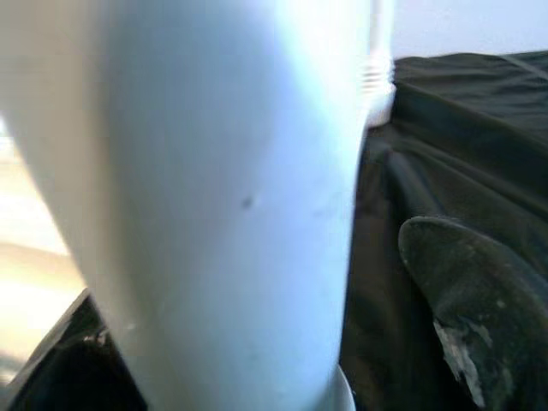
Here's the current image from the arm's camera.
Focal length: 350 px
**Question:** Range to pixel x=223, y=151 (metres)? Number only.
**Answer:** 0.061

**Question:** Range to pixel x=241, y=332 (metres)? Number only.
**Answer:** 0.062

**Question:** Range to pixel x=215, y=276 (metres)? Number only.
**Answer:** 0.061

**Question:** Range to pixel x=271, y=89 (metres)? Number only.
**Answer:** 0.068

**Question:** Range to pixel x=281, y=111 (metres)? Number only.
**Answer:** 0.070

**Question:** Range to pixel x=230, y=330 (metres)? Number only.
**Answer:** 0.062

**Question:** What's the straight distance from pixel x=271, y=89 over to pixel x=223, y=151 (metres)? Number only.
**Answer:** 0.017

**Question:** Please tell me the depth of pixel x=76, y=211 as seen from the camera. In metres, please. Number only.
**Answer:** 0.062

